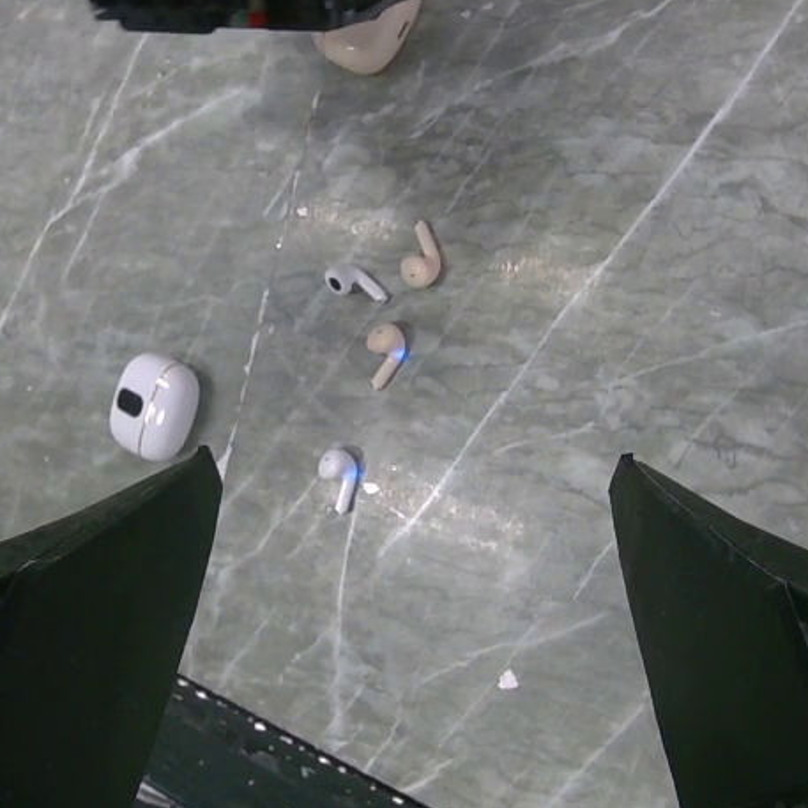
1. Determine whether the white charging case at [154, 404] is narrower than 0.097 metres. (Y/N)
Y.
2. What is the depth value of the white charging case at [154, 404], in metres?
0.352 metres.
